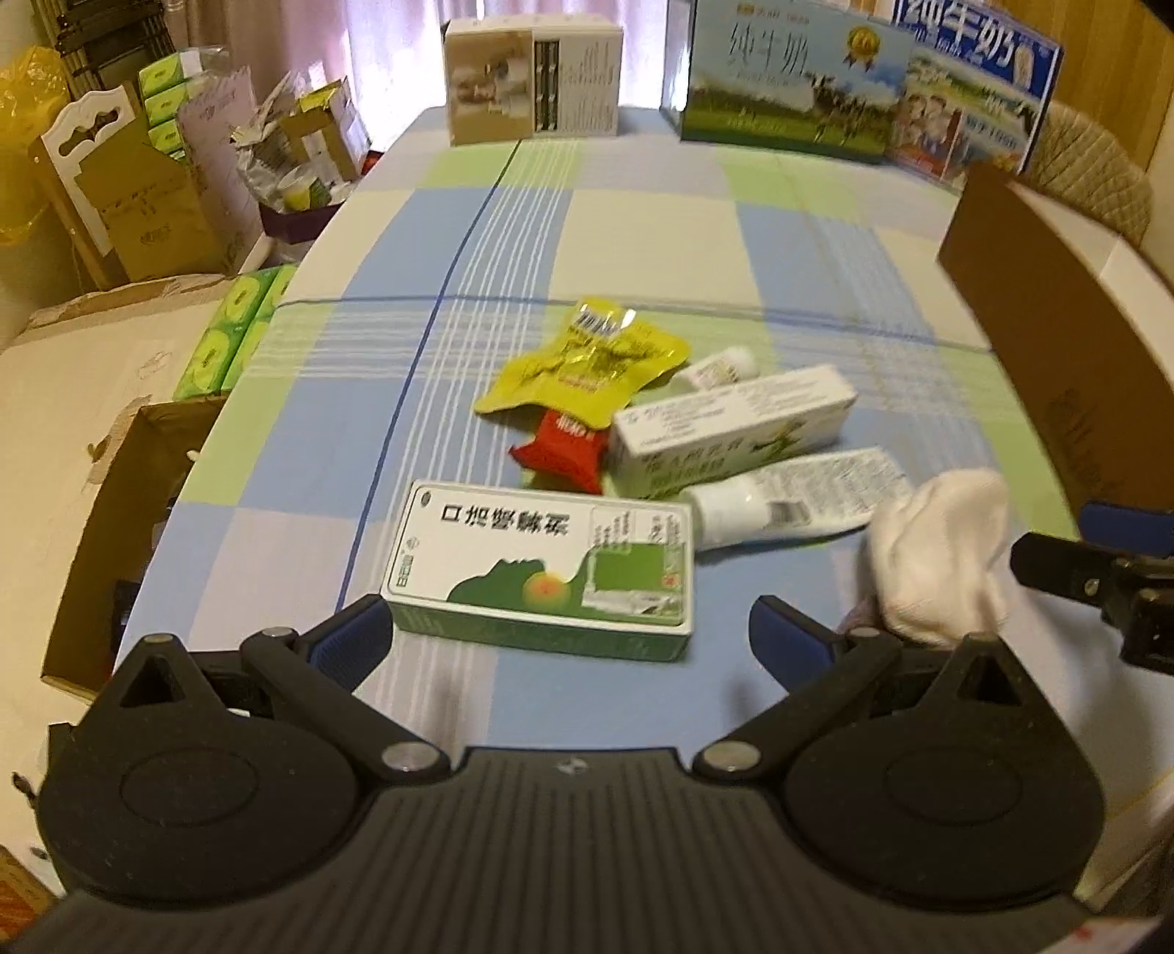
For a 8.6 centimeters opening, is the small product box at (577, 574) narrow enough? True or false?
true

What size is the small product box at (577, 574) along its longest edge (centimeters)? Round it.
approx. 11 centimeters

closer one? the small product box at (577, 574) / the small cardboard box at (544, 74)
the small product box

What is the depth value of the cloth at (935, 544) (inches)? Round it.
approx. 7 inches

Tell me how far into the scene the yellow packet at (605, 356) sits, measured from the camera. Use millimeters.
approx. 283 millimeters

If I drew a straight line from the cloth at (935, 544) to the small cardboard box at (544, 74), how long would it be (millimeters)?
approx. 529 millimeters

